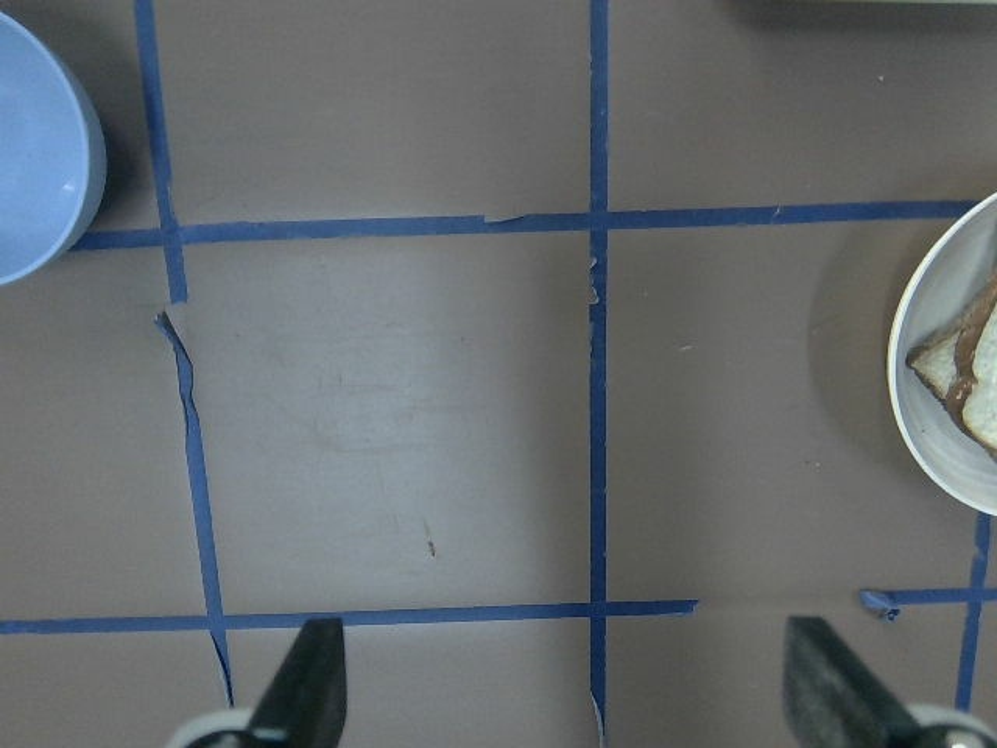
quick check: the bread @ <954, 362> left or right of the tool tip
right
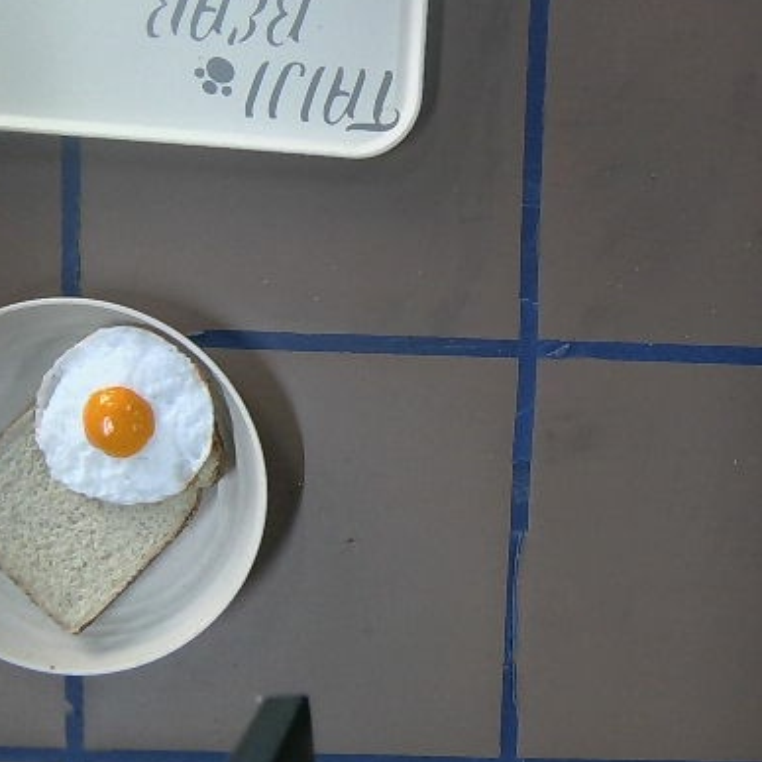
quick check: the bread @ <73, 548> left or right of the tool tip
left
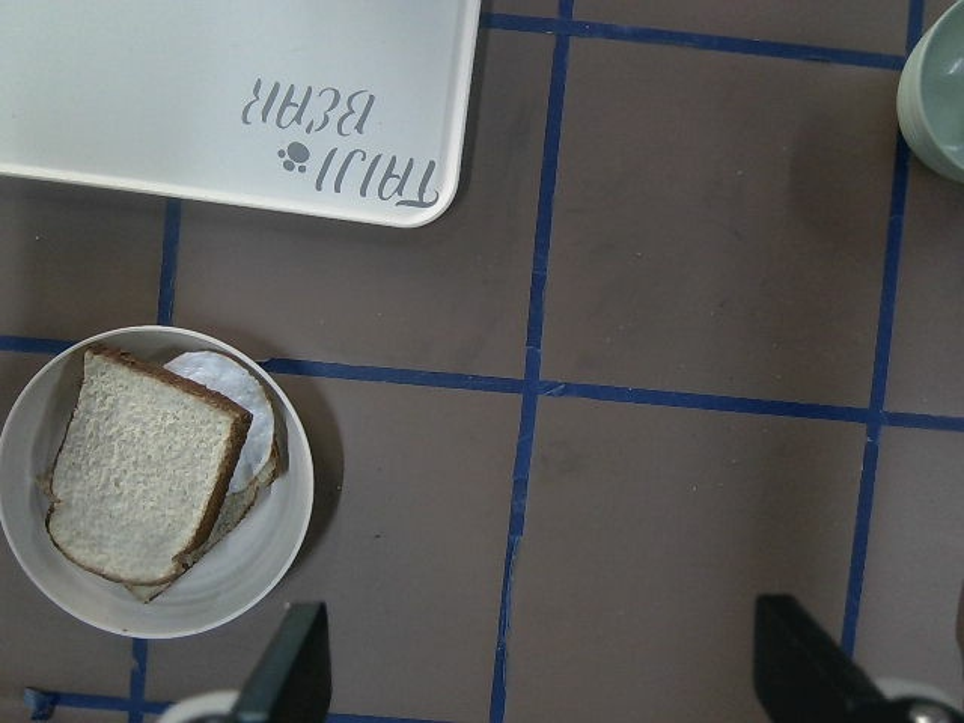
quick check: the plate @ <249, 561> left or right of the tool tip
left
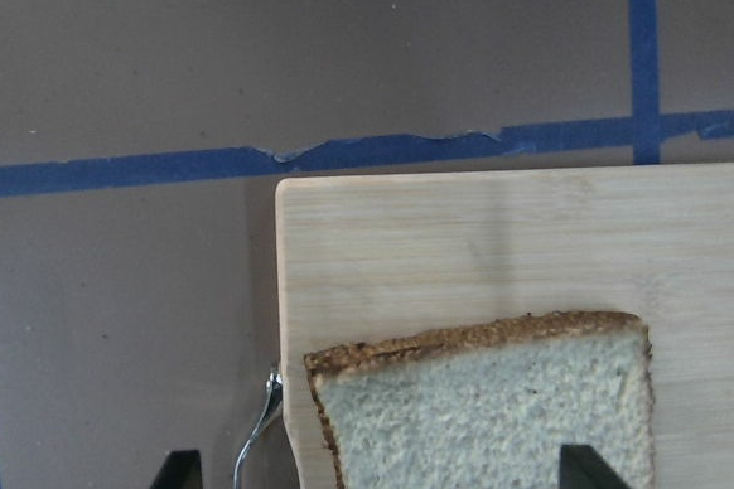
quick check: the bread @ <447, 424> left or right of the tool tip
right
